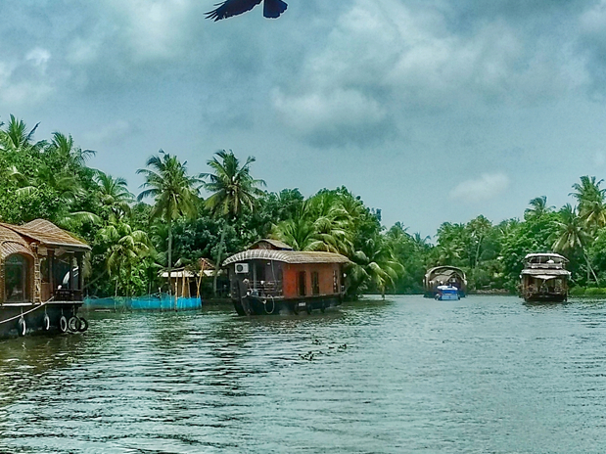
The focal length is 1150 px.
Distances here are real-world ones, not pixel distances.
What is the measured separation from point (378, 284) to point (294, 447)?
221ft

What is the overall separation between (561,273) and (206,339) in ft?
115

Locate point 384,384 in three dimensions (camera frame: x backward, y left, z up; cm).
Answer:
(-1680, -118, -230)

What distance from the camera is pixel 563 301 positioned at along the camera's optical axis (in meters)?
61.2

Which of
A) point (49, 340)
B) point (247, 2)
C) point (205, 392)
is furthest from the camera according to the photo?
point (49, 340)

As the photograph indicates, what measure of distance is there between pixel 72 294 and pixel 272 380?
1736cm

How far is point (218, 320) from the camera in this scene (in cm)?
4171

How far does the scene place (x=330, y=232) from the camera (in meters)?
67.2

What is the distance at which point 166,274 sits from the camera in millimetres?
58967

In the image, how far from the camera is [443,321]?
41669mm

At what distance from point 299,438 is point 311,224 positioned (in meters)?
56.4

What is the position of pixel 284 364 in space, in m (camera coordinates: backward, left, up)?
(-20.70, 0.35, -2.49)

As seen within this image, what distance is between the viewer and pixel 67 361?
21.8 meters

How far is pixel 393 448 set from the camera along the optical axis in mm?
10495

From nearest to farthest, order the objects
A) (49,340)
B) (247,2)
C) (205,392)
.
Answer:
1. (247,2)
2. (205,392)
3. (49,340)

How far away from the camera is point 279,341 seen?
1098 inches

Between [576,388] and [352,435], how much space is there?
557cm

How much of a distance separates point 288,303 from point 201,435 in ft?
117

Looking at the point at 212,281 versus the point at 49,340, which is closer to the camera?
the point at 49,340

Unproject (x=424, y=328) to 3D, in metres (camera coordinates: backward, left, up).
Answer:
(-35.87, -3.76, -3.17)

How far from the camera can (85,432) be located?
11658 millimetres
